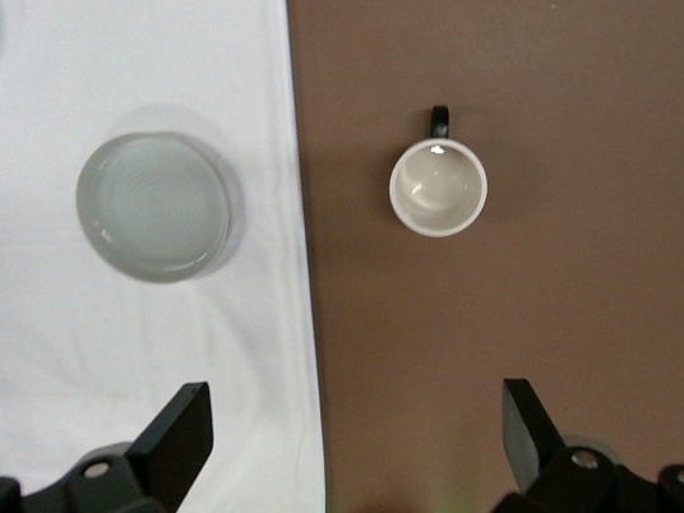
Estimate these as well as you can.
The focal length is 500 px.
How wide is the gray plate from the gripper's point of view?

It's about 190 mm across.

How far is it from the mug located at (438, 189) over to the gray plate located at (152, 206)?

~344 mm

